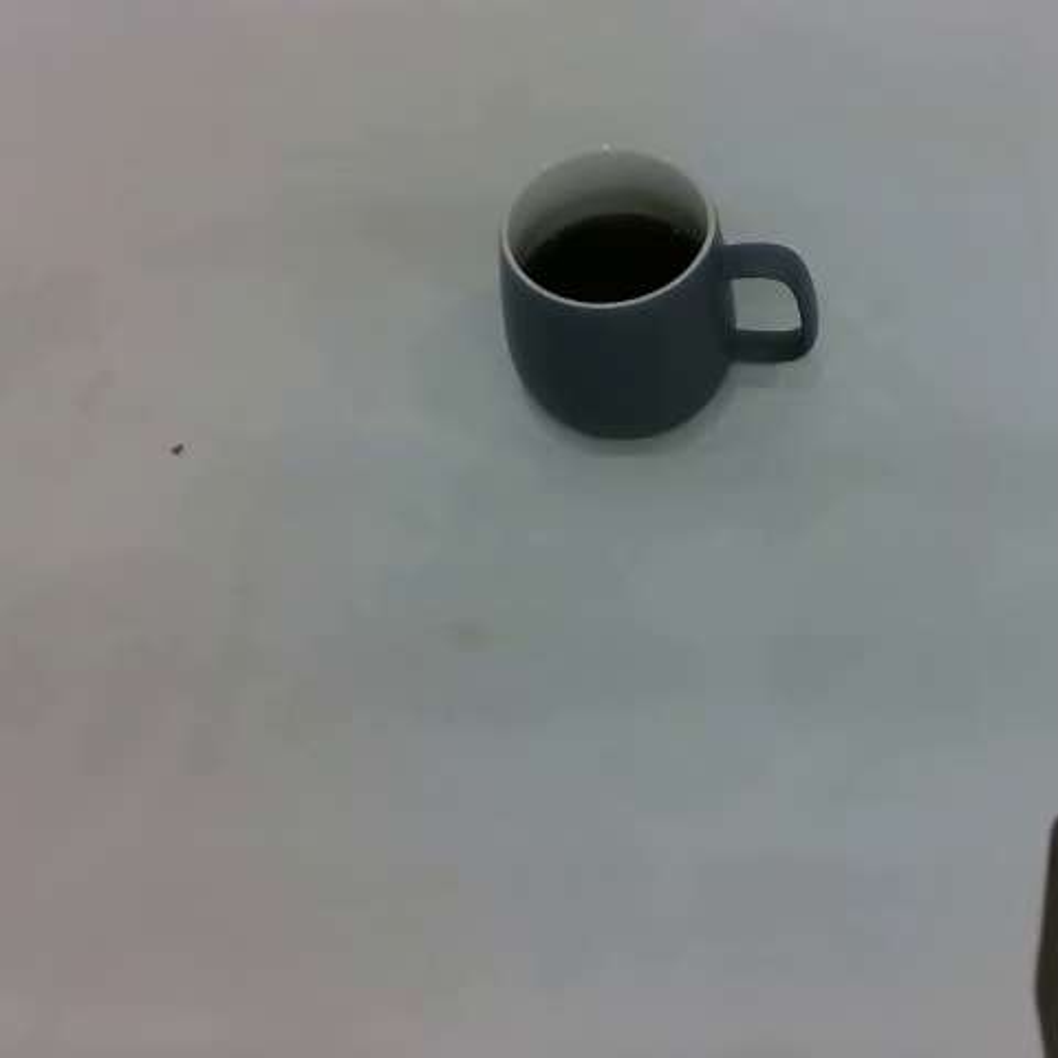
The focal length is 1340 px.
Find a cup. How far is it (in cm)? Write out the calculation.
Position in the image: (618, 331)
Endpoints: (571, 160), (707, 402)
Span in pixels = √((707 − 571)² + (402 − 160)²) = 278 px
Real span ≈ 11.0 cm
Depth = focal length × real span / span in pixels = 1340 × 11.0 / 278 = 53.0 cm
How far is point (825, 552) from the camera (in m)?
0.538
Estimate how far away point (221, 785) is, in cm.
49.4
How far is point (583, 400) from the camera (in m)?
0.535
